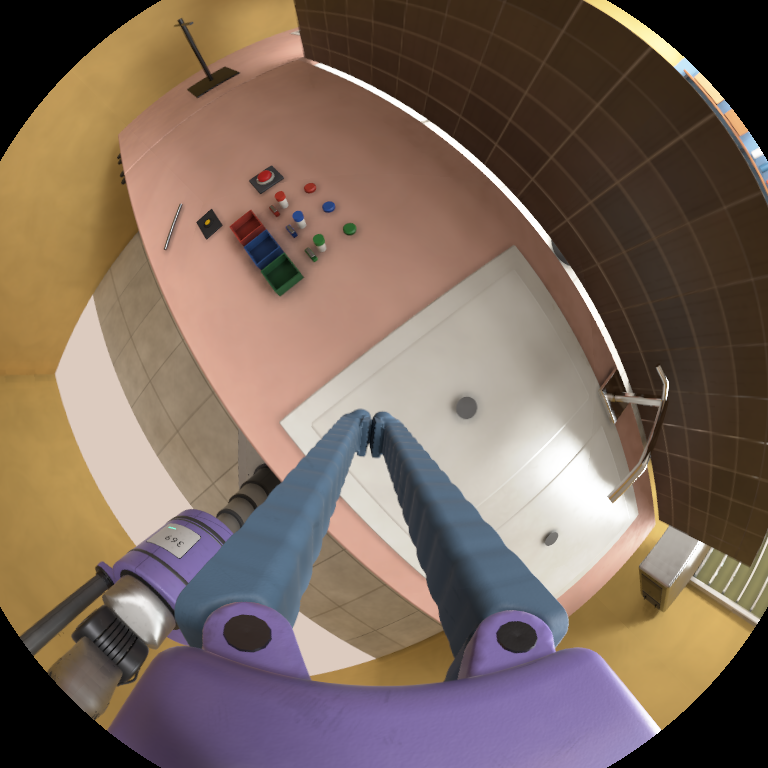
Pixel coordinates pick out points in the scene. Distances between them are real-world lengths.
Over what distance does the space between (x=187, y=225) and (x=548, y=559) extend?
1.501 m

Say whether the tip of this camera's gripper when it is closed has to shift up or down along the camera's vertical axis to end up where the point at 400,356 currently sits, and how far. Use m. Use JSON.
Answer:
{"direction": "up", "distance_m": 0.113}

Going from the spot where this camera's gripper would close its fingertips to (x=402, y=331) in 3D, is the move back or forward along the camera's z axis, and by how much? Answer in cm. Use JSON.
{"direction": "forward", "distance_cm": 26.8}

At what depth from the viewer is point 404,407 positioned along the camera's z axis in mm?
570

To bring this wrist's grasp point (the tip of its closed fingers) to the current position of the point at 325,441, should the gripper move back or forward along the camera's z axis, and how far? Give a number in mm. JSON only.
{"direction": "back", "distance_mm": 117}

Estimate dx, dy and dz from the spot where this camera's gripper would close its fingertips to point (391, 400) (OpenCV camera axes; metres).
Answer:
(0.031, -0.019, 0.271)

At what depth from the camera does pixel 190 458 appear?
148.6 cm

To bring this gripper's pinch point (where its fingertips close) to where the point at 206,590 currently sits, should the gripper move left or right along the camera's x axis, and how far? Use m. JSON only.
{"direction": "left", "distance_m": 0.025}

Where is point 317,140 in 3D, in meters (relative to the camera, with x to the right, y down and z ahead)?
(-0.197, -0.720, 0.542)

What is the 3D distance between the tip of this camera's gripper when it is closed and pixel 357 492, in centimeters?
34.1

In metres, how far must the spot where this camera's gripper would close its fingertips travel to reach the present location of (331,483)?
0.174

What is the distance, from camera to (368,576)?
1.573 meters

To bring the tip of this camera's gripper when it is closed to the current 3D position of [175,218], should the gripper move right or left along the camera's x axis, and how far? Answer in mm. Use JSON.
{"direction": "left", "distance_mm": 612}

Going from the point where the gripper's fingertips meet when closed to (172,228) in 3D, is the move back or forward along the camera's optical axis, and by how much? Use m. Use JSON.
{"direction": "forward", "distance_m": 0.225}

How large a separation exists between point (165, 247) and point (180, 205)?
14.9cm

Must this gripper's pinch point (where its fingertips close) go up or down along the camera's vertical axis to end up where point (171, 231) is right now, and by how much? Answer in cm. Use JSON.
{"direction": "up", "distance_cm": 50.7}

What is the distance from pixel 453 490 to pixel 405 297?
0.513 m

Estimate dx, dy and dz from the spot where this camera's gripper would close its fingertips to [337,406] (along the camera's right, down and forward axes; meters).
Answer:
(-0.084, -0.006, 0.266)

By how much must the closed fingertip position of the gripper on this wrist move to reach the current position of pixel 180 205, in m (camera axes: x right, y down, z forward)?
(-0.607, -0.600, 0.221)

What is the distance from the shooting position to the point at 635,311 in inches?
18.06
